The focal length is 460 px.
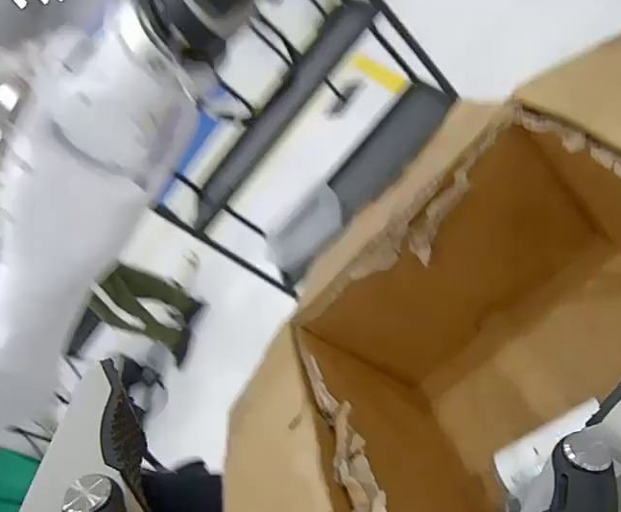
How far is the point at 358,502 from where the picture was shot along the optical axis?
25.0 cm

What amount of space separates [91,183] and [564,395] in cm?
42.2

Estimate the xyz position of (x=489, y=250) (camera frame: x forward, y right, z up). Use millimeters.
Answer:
(362, 140, 5)

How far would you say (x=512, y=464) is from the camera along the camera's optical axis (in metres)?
0.29

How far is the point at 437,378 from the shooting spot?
440 millimetres

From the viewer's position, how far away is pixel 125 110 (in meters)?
0.39

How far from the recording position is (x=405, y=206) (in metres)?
0.34

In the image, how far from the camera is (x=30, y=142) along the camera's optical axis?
41.2cm

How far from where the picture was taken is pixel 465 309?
15.63 inches

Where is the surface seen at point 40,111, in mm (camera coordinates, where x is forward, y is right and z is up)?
(407, -213, 111)

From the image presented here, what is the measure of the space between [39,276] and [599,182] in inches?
18.08

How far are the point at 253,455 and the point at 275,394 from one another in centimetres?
4.8

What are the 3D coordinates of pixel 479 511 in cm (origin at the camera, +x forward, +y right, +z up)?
(32.8, 12.8, -20.2)

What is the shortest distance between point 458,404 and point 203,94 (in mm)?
337

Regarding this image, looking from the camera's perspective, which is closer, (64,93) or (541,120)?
(541,120)

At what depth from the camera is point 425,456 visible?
343mm

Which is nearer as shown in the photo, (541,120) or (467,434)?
(541,120)

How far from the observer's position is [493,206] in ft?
1.11

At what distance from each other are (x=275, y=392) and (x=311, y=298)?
8.0 cm

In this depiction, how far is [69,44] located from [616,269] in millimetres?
474
